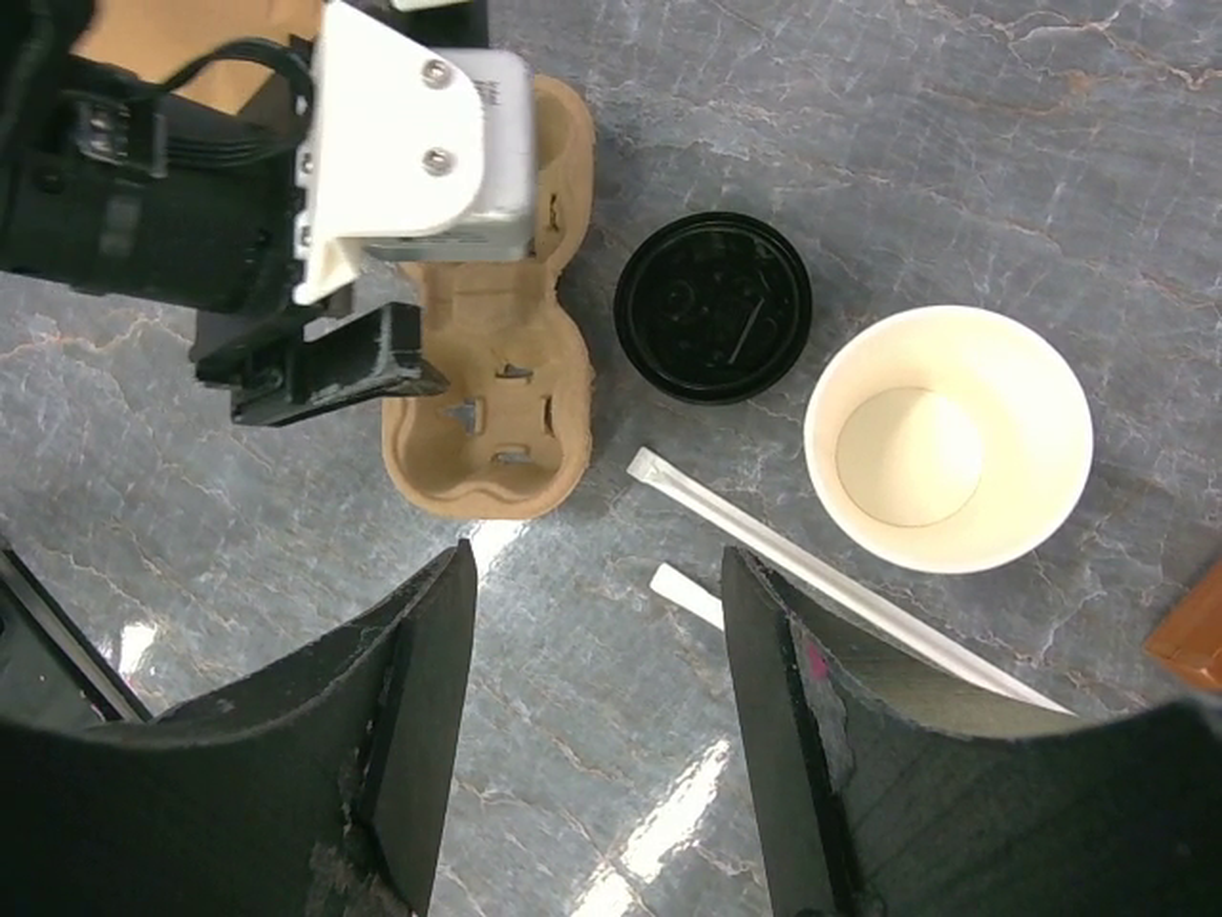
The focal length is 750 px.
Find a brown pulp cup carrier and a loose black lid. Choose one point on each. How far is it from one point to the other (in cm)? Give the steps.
Brown pulp cup carrier: pixel (487, 411), depth ~ 39.7 cm
Loose black lid: pixel (713, 306), depth ~ 35.8 cm
Difference across the image ~ 12.4 cm
Depth difference = 39.7 - 35.8 = 3.9 cm
Straight-line distance = sqrt(difference across the image**2 + depth difference**2) = sqrt(12.4**2 + 3.9**2) = 13.0 cm
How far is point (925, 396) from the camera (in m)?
0.328
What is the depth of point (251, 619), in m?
0.426
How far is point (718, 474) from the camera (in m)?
0.367
